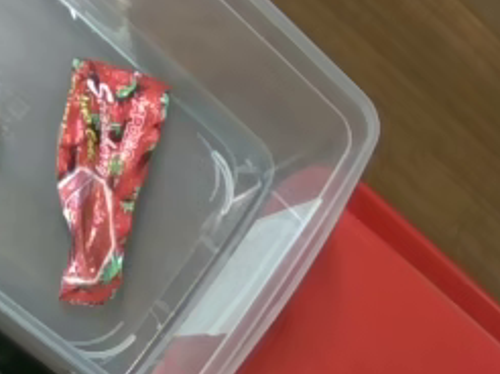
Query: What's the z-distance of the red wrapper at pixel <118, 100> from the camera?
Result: approximately 0.364 meters
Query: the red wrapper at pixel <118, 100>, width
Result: approximately 0.042 meters
